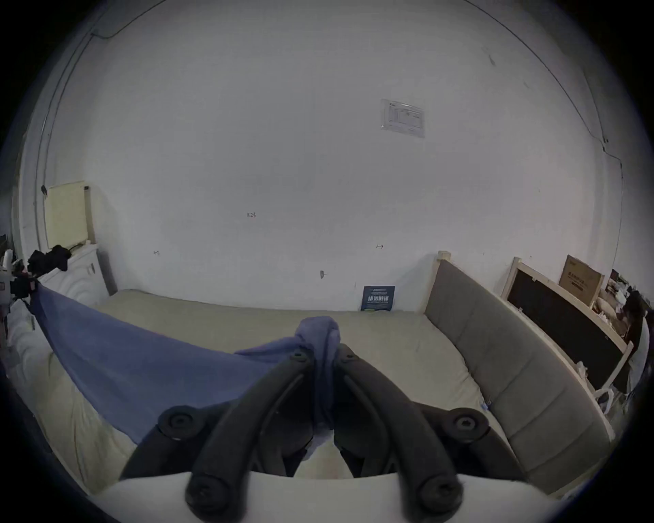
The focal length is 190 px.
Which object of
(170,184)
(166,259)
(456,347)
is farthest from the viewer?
(166,259)

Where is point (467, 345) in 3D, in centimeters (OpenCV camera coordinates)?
(55.5, 33.0, 58.8)

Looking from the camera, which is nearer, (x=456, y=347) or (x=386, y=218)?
(x=456, y=347)

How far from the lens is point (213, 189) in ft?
2.518

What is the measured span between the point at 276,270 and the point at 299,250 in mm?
156

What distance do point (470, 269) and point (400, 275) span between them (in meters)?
0.518

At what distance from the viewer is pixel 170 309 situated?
80.6 cm

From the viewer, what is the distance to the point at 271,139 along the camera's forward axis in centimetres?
71.2

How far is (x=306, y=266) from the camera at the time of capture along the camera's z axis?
3.059 feet

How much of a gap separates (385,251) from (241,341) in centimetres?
77.7

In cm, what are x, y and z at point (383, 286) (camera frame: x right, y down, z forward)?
(30.4, 13.3, 100.4)

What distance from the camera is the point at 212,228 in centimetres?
83.2

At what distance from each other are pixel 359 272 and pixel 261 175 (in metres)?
0.654

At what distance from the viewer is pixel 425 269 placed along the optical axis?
982 mm

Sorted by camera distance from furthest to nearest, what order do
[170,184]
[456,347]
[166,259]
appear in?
[166,259], [170,184], [456,347]

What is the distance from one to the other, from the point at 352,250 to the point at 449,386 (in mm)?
715

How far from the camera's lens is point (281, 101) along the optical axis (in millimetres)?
647

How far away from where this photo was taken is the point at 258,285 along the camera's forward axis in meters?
0.951

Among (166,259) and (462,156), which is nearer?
(462,156)

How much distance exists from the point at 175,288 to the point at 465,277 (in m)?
1.524

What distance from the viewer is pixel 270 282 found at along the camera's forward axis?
0.950 m

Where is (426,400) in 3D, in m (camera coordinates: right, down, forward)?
(0.320, 0.447, 0.466)
